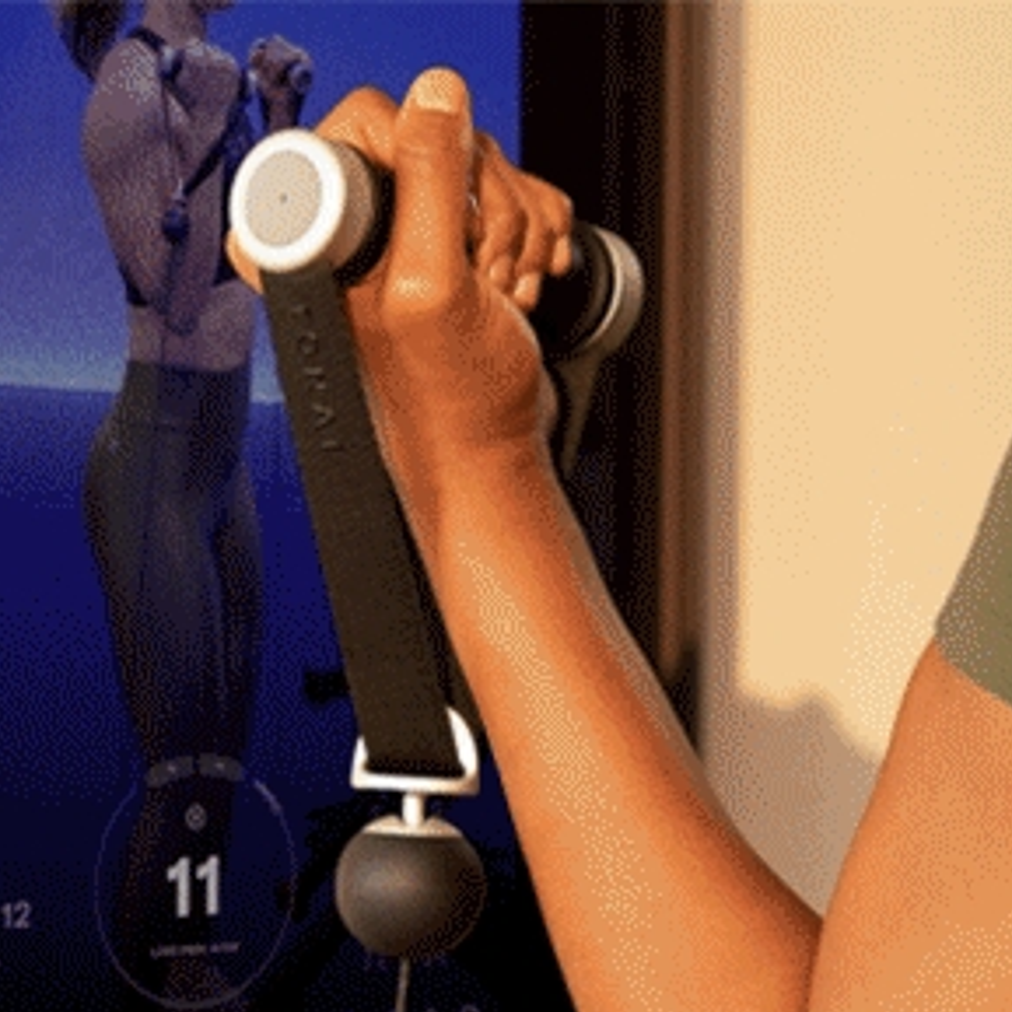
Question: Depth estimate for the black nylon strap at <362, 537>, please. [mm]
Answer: 1070 millimeters

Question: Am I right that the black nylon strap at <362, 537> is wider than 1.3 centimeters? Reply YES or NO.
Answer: YES

